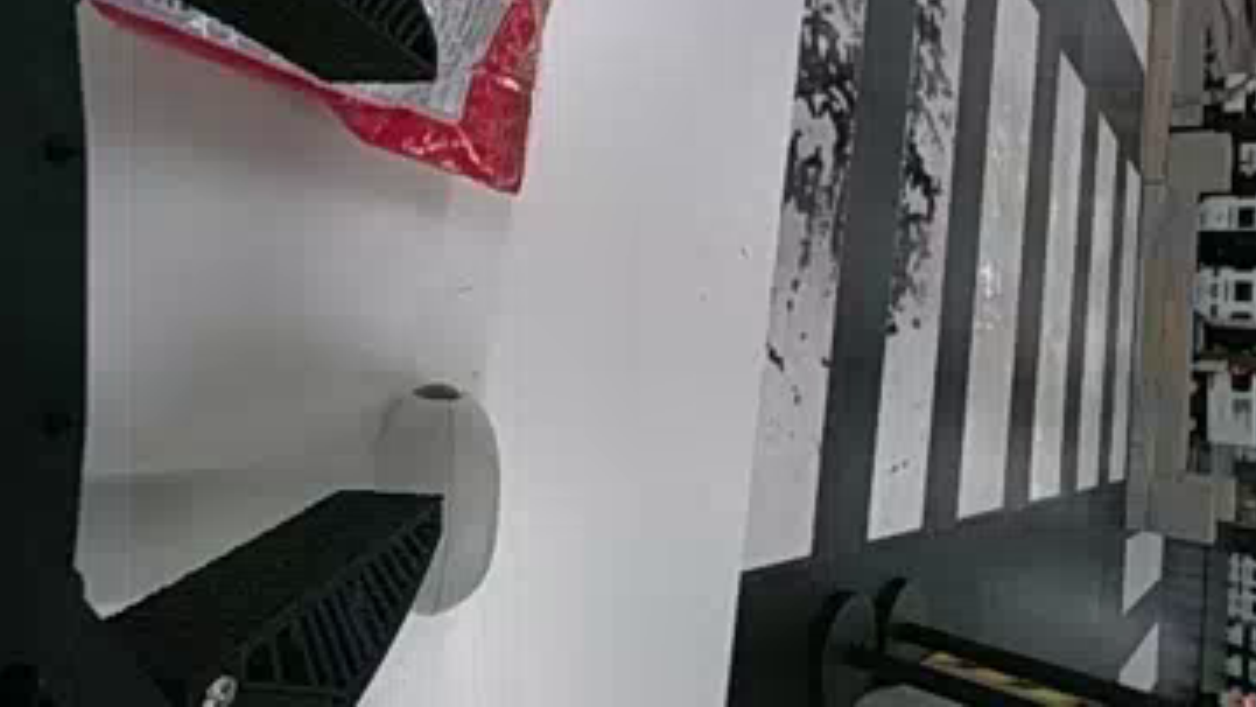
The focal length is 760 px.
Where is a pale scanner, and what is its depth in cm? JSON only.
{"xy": [442, 463], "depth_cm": 24.3}
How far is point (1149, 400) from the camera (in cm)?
576.4
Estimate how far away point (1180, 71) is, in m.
6.424
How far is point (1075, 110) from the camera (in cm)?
406.1
